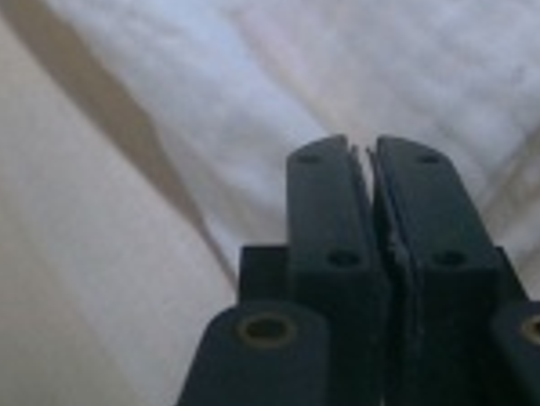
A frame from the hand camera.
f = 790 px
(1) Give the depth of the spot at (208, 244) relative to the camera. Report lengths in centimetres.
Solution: Around 11.7 centimetres.
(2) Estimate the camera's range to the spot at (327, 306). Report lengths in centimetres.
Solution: Maybe 7.7 centimetres.
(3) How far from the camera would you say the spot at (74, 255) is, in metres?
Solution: The spot at (74, 255) sits about 0.127 metres away.
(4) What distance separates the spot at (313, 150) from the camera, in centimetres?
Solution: The depth is 9.8 centimetres.
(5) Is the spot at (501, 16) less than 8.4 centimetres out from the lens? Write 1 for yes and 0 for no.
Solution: 0
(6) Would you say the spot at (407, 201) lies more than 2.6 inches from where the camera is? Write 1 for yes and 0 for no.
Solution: 1
